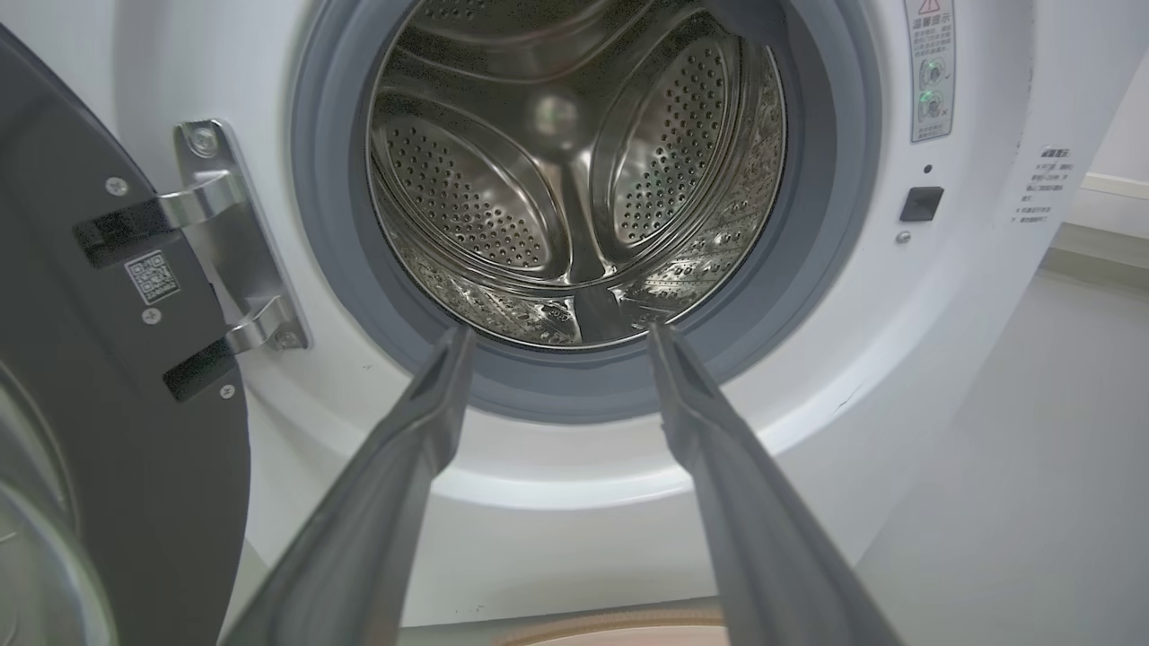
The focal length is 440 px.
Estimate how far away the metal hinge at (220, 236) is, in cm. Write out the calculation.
Physical size: about 12.4 cm
Endpoints: (178, 126), (261, 344)
Size in pixels = sqrt((261 - 178)^2 + (344 - 126)^2) = 233 px
Depth = focal length * physical size / size in pixels = 440 * 12.4 / 233 = 23.4 cm
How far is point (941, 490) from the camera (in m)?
0.640
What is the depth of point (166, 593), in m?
0.214
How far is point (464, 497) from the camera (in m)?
0.370
